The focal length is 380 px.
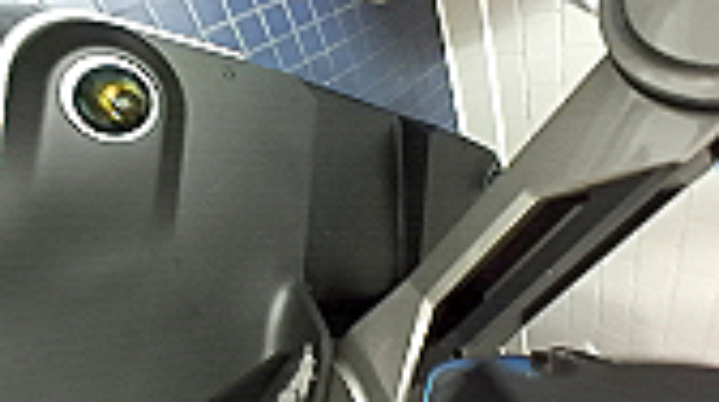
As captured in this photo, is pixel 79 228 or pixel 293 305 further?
pixel 293 305

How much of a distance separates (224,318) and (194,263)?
2.10 inches

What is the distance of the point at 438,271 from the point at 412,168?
236mm

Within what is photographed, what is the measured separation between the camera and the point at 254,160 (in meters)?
0.324

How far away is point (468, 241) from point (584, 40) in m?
0.734

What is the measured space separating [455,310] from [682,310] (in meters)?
0.987

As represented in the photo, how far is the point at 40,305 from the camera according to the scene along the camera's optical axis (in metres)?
0.226

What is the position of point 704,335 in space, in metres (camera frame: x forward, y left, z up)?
(0.963, -0.889, -0.314)

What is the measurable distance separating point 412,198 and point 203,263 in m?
0.298

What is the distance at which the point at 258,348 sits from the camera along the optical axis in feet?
1.082

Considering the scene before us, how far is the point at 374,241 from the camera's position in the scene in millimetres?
485

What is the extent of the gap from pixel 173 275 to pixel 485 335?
0.242 metres

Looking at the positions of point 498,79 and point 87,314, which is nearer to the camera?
point 87,314

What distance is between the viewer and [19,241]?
217 millimetres

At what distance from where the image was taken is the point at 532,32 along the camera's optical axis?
835mm

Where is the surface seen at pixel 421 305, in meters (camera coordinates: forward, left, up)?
(0.309, -0.055, -0.076)

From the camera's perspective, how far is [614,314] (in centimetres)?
110.9

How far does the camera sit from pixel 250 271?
1.062 ft

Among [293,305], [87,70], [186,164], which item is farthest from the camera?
[293,305]

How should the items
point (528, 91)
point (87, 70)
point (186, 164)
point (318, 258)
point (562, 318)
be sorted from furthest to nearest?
point (562, 318) → point (528, 91) → point (318, 258) → point (186, 164) → point (87, 70)

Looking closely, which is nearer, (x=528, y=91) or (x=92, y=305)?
(x=92, y=305)

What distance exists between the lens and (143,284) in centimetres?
26.6

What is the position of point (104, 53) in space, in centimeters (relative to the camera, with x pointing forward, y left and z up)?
(23.2, 15.1, 9.7)
